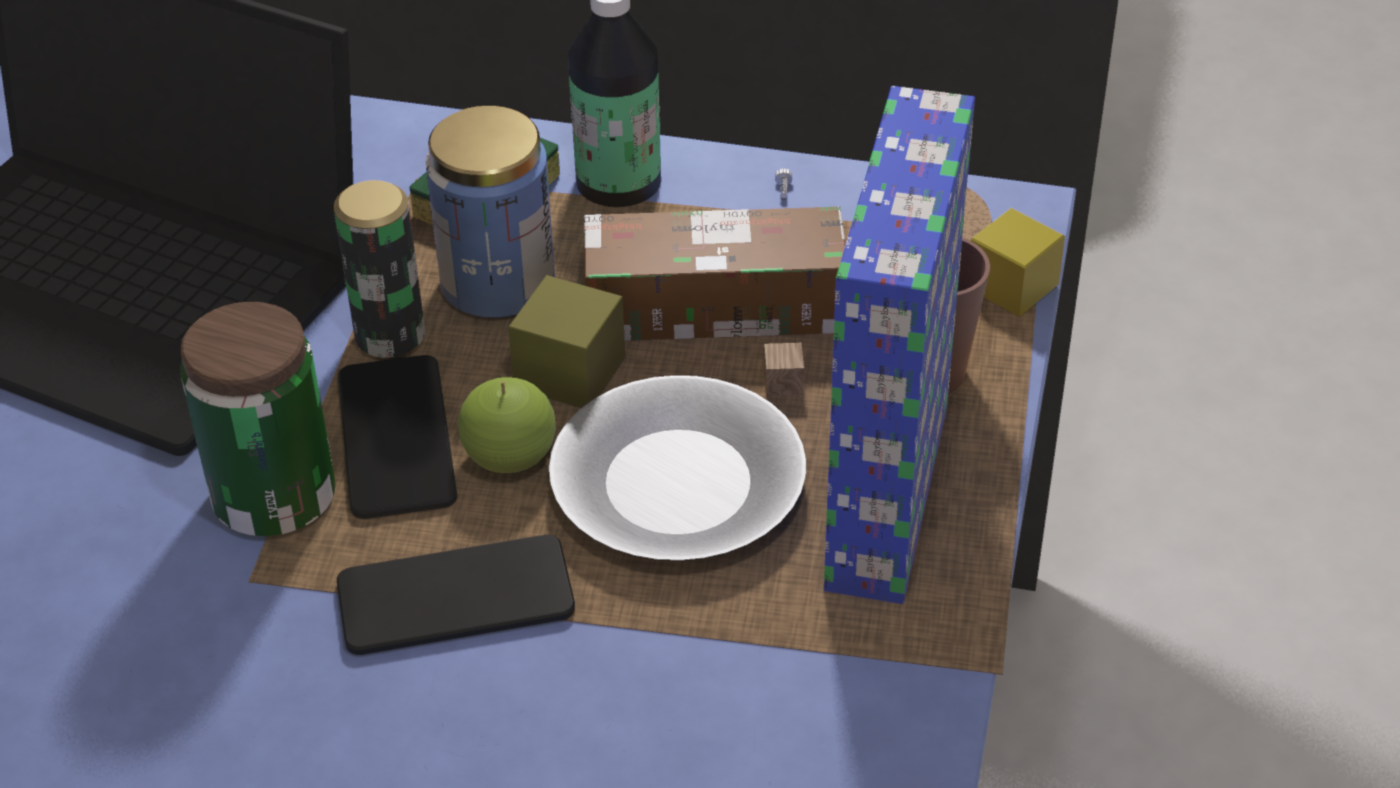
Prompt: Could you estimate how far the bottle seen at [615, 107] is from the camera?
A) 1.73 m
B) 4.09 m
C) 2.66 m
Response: A

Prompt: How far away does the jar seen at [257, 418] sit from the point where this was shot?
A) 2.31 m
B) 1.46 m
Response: B

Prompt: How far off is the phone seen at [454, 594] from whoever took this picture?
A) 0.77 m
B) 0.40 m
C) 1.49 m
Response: C

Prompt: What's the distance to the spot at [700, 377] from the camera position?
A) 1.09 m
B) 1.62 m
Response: B

